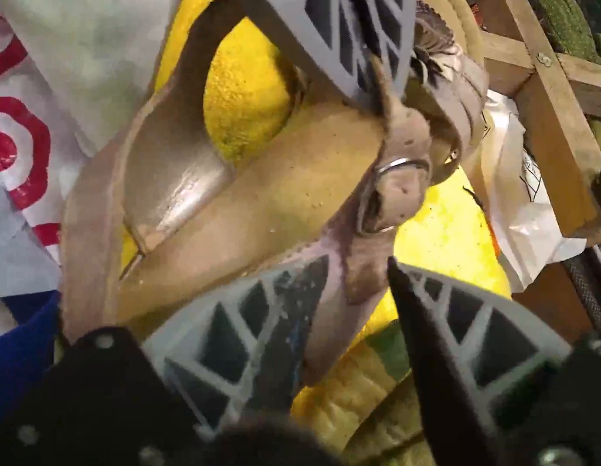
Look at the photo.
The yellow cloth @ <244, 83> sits 182 mm from the camera.
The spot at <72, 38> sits 145 mm from the camera.
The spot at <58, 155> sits 147 mm from the camera.
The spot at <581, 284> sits 1497 mm from the camera.
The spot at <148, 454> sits 59 mm from the camera.
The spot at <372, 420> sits 179 mm from the camera.
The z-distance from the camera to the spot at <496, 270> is 316 mm.
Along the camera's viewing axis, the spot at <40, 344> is 125 mm out.
